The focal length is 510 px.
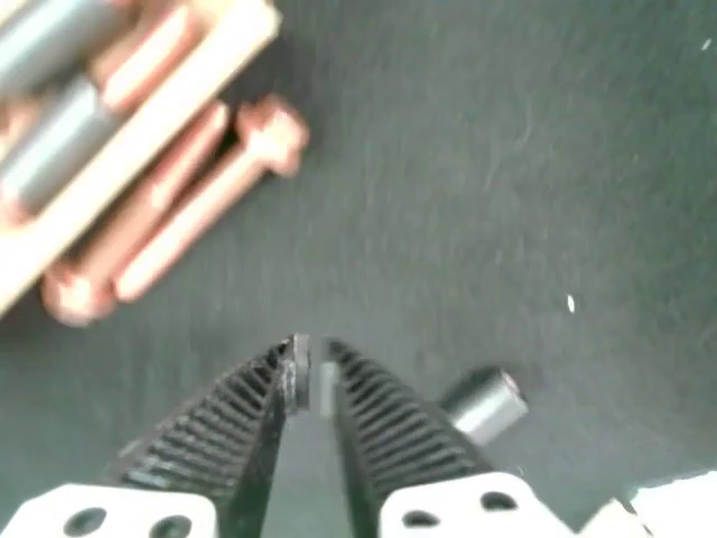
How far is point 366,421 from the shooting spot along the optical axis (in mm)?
95

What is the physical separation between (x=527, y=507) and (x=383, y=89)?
4.00 inches

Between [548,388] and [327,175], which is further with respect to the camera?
[548,388]

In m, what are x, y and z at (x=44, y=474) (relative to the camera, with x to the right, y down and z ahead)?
(-0.117, 0.082, 0.196)

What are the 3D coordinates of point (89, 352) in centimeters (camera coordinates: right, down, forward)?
(-8.6, 3.1, 17.0)

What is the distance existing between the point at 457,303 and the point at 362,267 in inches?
1.39

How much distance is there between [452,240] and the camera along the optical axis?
6.20 inches

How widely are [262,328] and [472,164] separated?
8.4cm

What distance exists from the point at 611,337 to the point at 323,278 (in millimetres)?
106

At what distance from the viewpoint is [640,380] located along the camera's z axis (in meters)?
0.193

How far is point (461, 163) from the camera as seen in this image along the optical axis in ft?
0.478

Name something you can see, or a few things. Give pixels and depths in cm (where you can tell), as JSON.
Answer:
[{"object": "loose sleeve", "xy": [481, 406], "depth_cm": 18.7}, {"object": "bare bench", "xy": [504, 168]}, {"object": "cardboard box", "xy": [146, 120]}]

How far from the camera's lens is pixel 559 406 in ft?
0.646

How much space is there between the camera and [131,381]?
0.176 meters

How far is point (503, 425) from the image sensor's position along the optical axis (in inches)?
7.53

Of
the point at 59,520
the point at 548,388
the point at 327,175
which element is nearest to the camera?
the point at 59,520

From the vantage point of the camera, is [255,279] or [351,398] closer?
[351,398]

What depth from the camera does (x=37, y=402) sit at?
0.178 m
